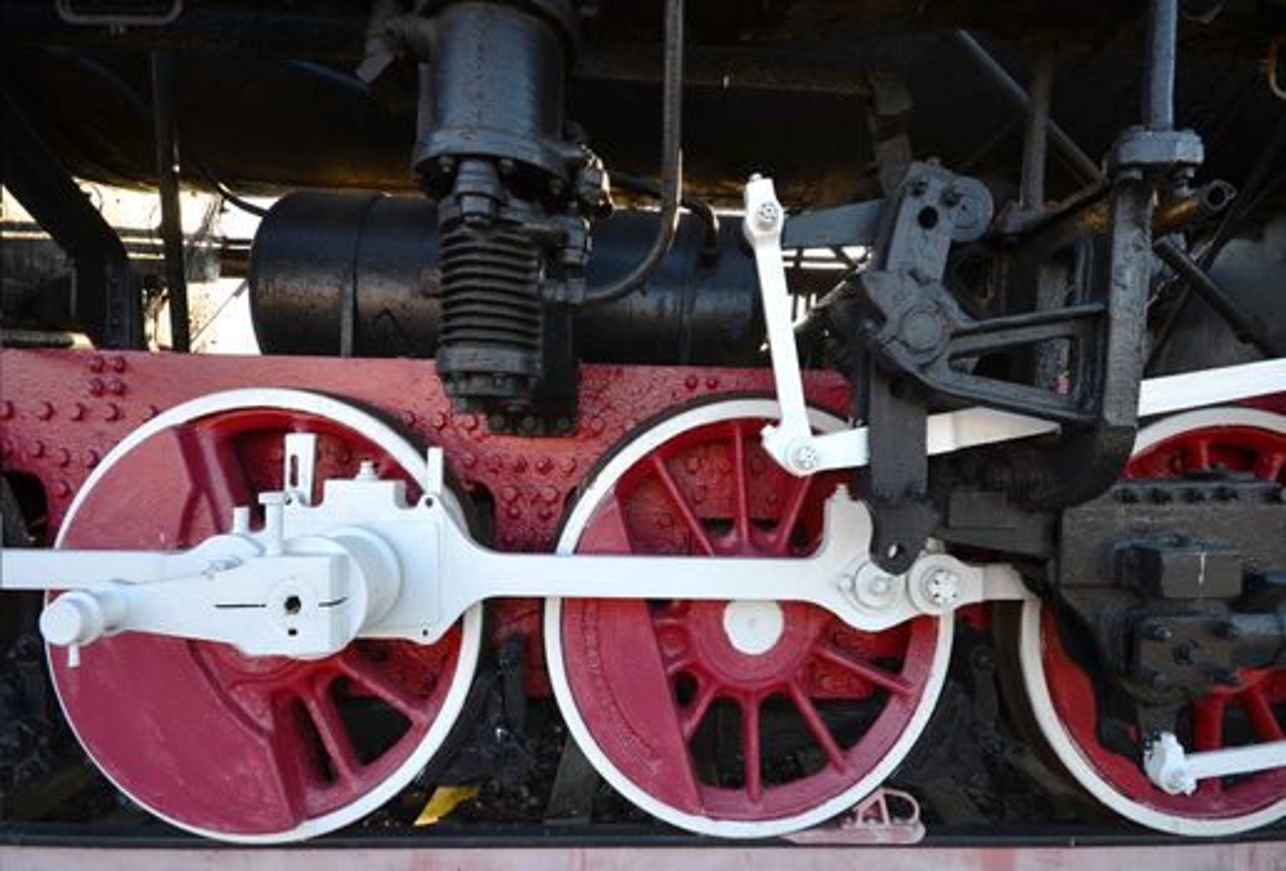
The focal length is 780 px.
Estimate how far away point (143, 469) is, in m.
2.317
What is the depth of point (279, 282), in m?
2.611
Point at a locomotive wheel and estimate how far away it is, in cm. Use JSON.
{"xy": [235, 700], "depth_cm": 234.2}
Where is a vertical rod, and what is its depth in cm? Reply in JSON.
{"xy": [170, 197], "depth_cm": 277.1}
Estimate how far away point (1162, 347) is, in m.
3.057
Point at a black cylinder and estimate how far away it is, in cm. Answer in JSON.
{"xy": [409, 287], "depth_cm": 262.7}
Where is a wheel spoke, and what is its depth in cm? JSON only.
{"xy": [740, 486], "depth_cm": 247.2}
